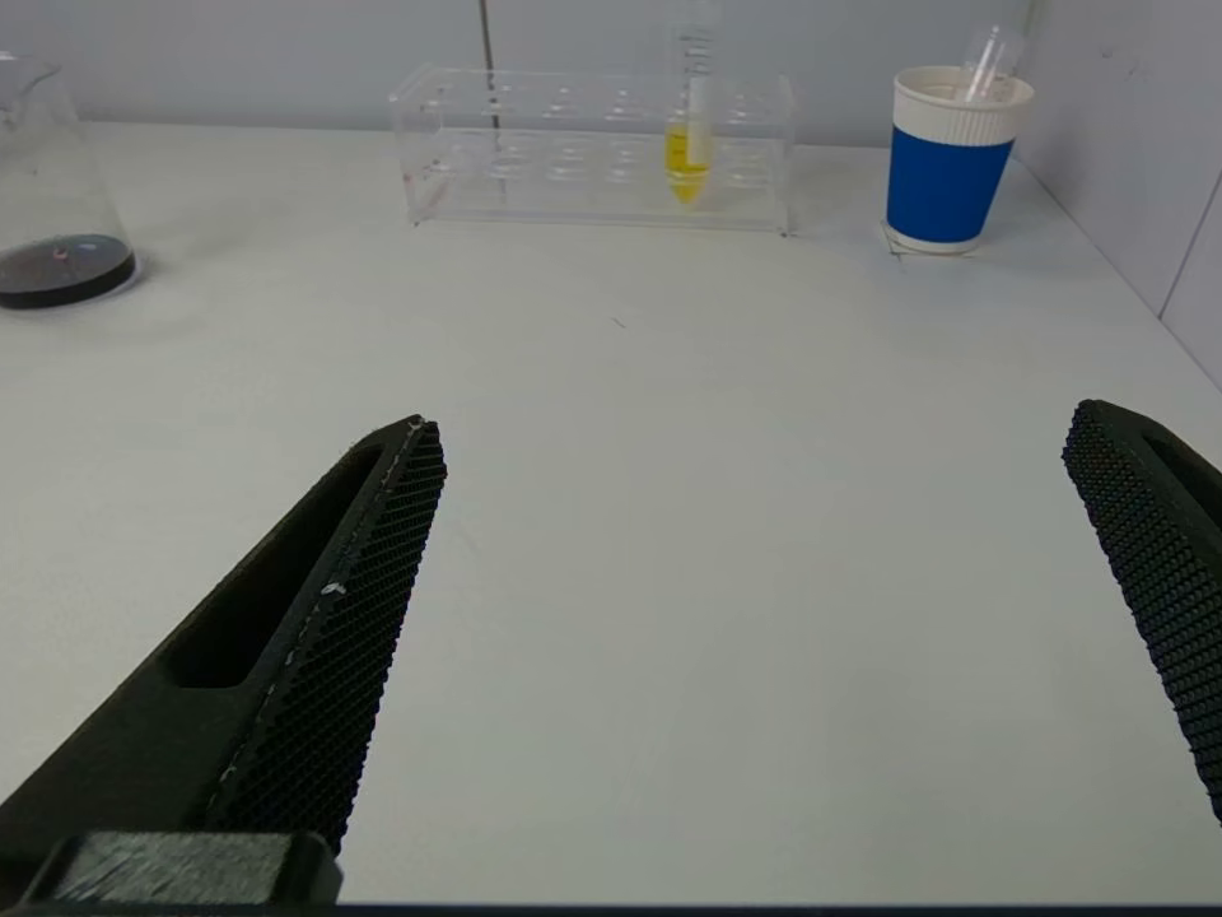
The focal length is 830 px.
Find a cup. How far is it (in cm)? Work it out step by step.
Pixel: (954, 131)
Edge pixels: (952, 253), (965, 67)
Size in pixels = √((965 - 952)² + (253 - 67)²) = 186 px
Actual size ≈ 11.0 cm
Depth = focal length × actual size / size in pixels = 830 × 11.0 / 186 = 49.1 cm
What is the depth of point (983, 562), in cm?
30.2
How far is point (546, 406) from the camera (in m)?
0.369
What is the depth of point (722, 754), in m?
0.239
